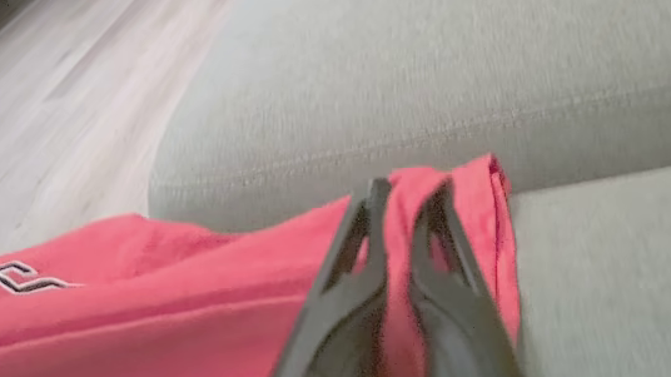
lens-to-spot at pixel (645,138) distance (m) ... 0.368
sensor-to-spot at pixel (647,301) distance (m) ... 0.224
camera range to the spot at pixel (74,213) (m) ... 1.223
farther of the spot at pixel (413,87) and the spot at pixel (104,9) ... spot at pixel (104,9)
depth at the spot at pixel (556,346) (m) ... 0.224
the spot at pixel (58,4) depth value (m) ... 2.492
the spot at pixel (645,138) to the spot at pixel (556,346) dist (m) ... 0.203
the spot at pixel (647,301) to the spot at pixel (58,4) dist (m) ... 2.684
